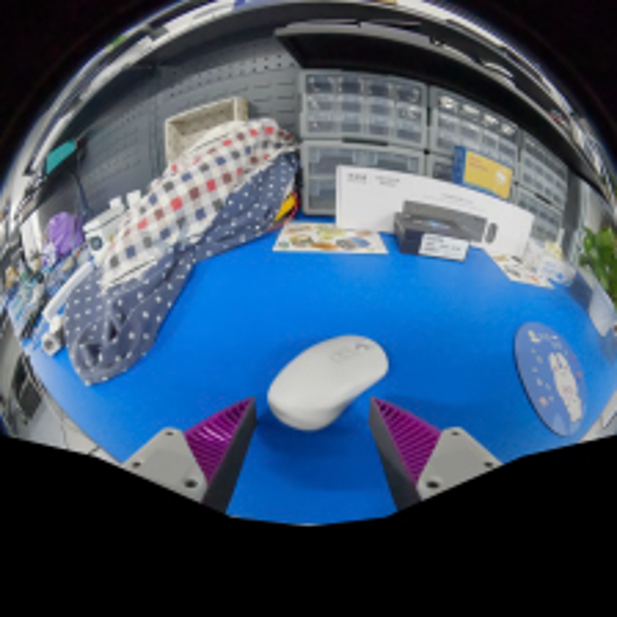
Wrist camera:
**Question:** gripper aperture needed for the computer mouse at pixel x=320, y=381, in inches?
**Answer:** Best guess: 2.4 inches.

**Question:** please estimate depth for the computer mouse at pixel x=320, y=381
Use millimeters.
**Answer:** Depth: 190 millimeters.

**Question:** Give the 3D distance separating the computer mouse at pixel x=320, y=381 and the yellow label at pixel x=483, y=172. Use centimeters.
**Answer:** Best guess: 53.2 centimeters.

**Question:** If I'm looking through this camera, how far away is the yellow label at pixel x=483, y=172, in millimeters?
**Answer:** Depth: 347 millimeters.

